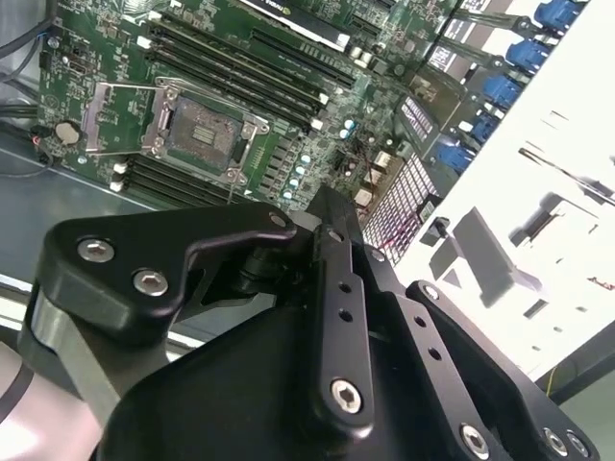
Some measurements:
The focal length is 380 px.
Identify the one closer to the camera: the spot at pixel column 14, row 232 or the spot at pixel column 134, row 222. the spot at pixel column 134, row 222
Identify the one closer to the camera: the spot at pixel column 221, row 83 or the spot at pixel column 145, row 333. the spot at pixel column 145, row 333
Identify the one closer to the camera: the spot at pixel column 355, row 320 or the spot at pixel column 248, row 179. the spot at pixel column 355, row 320
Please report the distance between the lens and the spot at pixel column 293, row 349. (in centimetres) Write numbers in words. eight centimetres
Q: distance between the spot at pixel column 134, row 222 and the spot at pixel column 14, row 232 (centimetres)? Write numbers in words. twenty-six centimetres
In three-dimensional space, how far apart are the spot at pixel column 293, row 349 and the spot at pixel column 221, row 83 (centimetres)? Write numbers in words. twenty-nine centimetres
